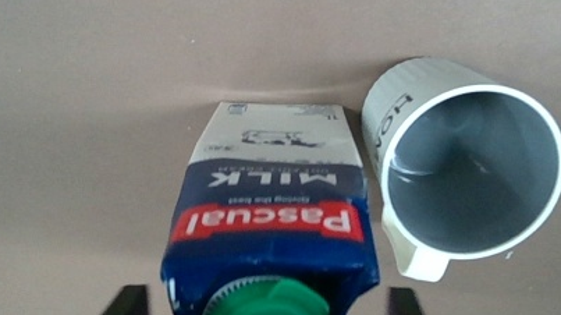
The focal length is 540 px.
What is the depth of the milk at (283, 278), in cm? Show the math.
True span ≈ 6.1 cm
Edge pixels: (162, 278), (379, 278)
Span in pixels = 379 − 162 = 217 px
Depth = focal length × true span ÷ span in pixels = 540 × 6.1 ÷ 217 = 15.2 cm
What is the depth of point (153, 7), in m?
0.30
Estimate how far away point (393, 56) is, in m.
0.32
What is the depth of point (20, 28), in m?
0.31
